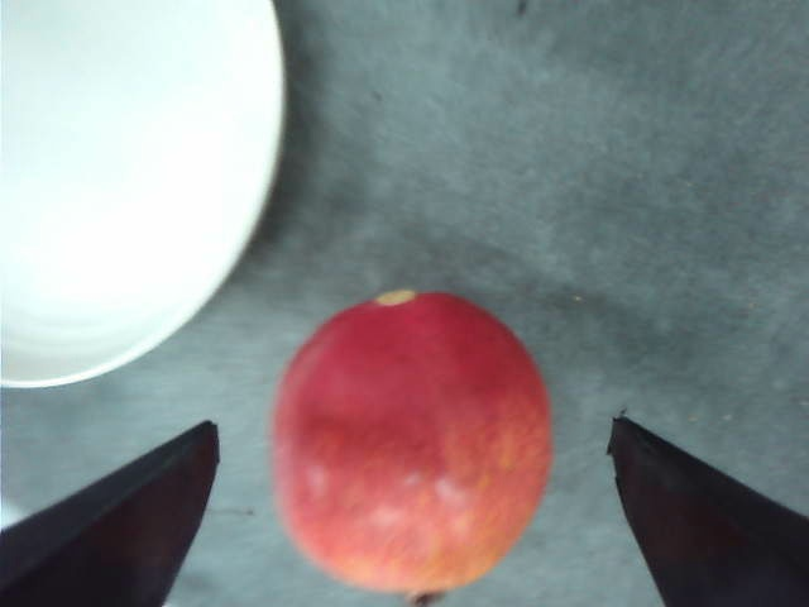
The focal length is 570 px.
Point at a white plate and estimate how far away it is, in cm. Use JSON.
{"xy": [144, 104], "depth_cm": 21.4}
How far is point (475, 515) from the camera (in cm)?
13.0
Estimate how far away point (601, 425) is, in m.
0.189
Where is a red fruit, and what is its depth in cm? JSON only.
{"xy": [411, 429], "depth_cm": 12.6}
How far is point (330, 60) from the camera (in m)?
0.202
